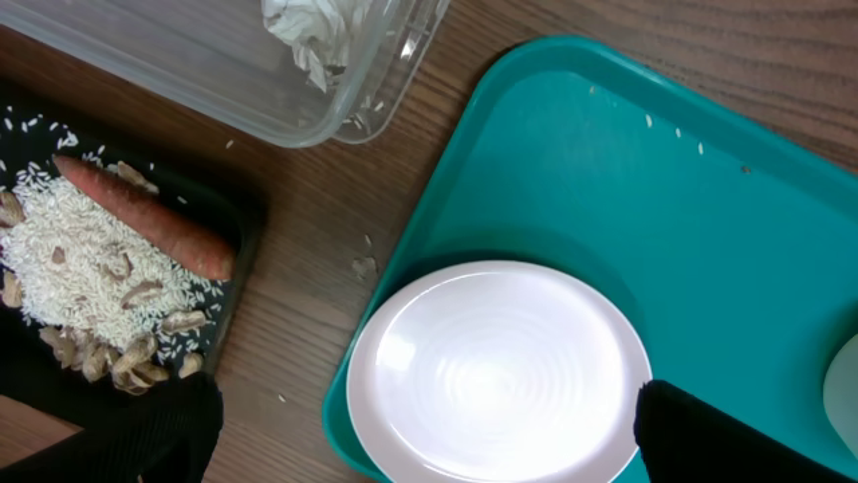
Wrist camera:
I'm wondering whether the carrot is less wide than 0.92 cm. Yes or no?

No.

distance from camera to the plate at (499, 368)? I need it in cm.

~28.4 cm.

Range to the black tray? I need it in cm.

~30.1 cm.

